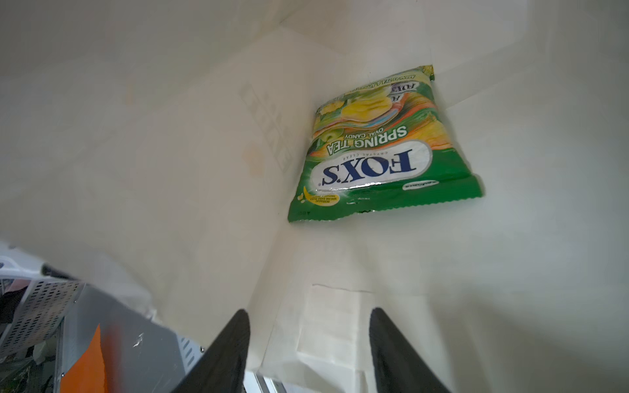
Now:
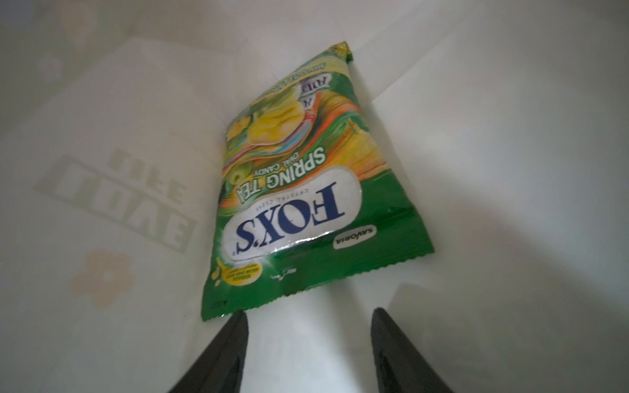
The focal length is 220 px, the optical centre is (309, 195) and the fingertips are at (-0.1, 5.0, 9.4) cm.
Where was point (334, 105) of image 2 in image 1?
[419, 102]
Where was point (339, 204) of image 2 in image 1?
[412, 162]
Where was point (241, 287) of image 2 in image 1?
[322, 207]
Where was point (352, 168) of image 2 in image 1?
[427, 142]
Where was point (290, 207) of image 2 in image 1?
[372, 160]
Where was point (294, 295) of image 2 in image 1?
[367, 213]
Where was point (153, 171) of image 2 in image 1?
[279, 114]
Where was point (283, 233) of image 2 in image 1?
[364, 175]
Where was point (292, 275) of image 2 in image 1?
[365, 203]
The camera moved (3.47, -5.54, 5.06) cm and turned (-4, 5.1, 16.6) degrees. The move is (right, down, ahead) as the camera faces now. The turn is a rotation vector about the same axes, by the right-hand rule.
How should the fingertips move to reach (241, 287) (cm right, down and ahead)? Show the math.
In image 1: (322, 207)
Lens distortion: small
Corrected for the turn = (322, 207) rotated by (4, -5.1, -16.6) degrees = (303, 190)
Shift in y = 190 − 287 = -97 px
Pixels from centre = 190 − 195 = -5 px
Depth = (focal length × move down − pixels from centre × move ahead) ÷ shift = (220 × (-5.54) − (-5) × 5.06) ÷ (-97) = (-1218.8 − (-25.3)) ÷ (-97) = -1193.5 ÷ (-97) = 12.3 cm
Right of the camera ≈ -3.8 cm
Down from the camera ≈ 4.8 cm
Offset = (right, down, depth) − fingertips = (-3.8, 4.8, 12.3) − (-0.1, 5.0, 9.4) = (-3.7, -0.2, 2.9) cm
If I closed now, would that point be between the fingertips? no
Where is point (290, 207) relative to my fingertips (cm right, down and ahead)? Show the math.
In image 1: (372, 160)
Lens distortion: small
Corrected for the turn = (372, 160) rotated by (4, -5.1, -16.6) degrees = (338, 131)
Shift in y = 131 − 207 = -76 px
Pixels from centre = 131 − 195 = -64 px
Depth = (focal length × move down − pixels from centre × move ahead) ÷ shift = (220 × (-5.54) − (-64) × 5.06) ÷ (-76) = (-1218.8 − (-323.84)) ÷ (-76) = -894.96 ÷ (-76) = 11.8 cm
Right of the camera = (x − centre x) × depth ÷ focal length = (290 − 309) × 11.8 ÷ 220 = -1.0 cm
Down from the camera = (y − centre y) × depth ÷ focal length = (207 − 195) × 11.8 ÷ 220 = 0.6 cm
Offset = (right, down, depth) − fingertips = (-1.0, 0.6, 11.8) − (-0.1, 5.0, 9.4) = (-0.9, -4.4, 2.4) cm
If I closed now, would that point be between the fingertips? no
